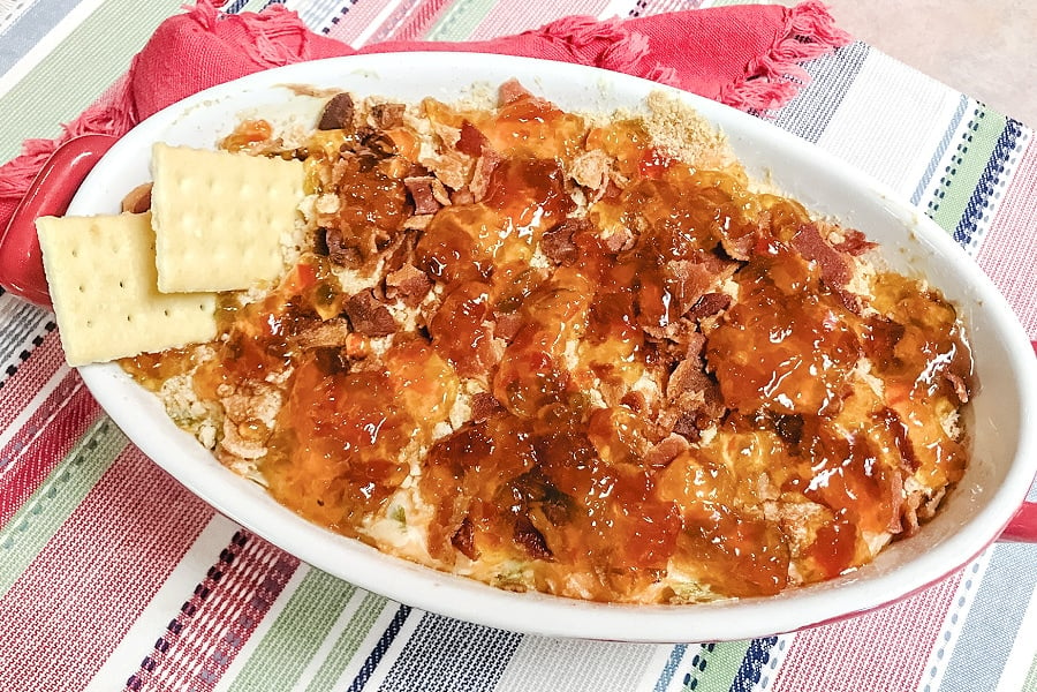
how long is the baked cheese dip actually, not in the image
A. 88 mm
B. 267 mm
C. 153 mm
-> B.
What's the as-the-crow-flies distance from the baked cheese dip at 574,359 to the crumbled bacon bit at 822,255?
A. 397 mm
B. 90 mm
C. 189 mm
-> B.
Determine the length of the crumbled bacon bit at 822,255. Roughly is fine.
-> 24 mm
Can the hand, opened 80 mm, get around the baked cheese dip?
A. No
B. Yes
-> A.
